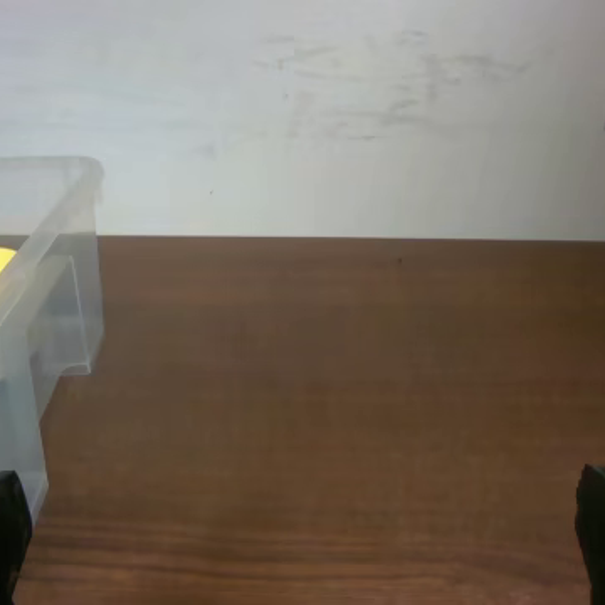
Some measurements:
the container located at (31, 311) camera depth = 27 centimeters
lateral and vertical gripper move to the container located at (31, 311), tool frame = left 13 centimeters; down 5 centimeters
